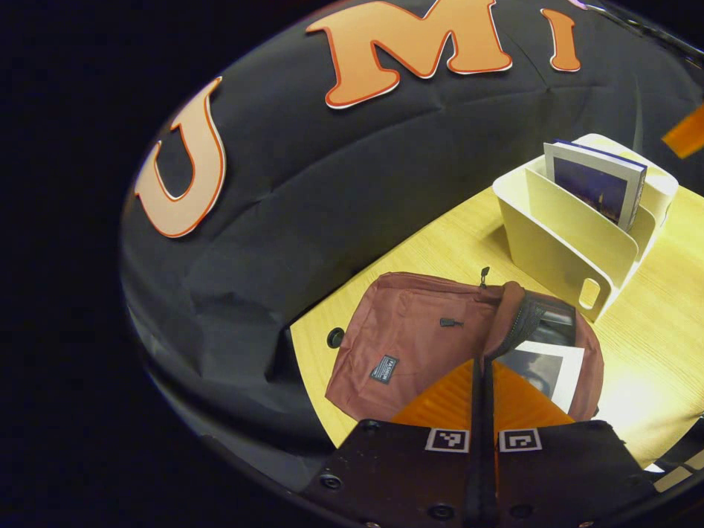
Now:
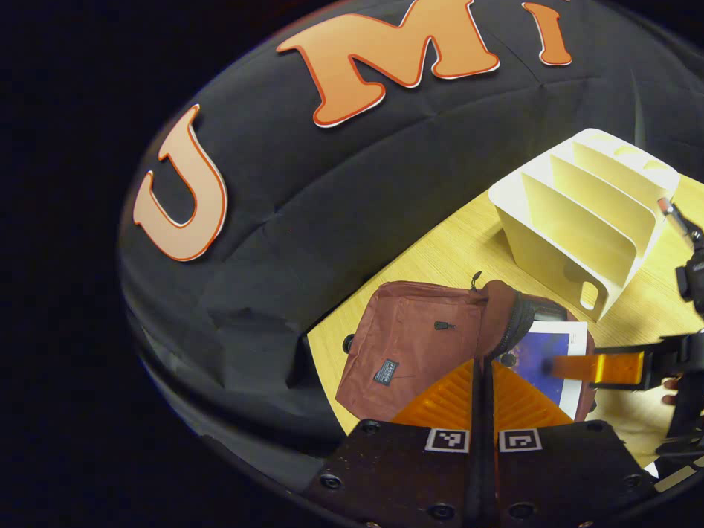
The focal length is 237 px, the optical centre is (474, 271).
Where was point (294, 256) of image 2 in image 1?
[284, 240]
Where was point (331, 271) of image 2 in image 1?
[321, 261]
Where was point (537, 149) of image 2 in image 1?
[538, 151]
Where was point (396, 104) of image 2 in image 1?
[408, 93]
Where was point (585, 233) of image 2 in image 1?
[586, 233]
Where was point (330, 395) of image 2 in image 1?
[313, 391]
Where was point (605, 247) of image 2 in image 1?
[604, 247]
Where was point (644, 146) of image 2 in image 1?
[643, 154]
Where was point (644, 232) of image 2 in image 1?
[644, 234]
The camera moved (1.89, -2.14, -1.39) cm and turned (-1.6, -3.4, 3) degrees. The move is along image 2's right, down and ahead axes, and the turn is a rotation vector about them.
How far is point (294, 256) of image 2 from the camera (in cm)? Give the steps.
Same point in image 1: (284, 240)
Lens distortion: too large to triangulate
Estimated depth ~ 35.9 cm
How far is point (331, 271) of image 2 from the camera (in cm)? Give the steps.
Same point in image 1: (321, 261)
Lens distortion: too large to triangulate
Estimated depth ~ 45.7 cm
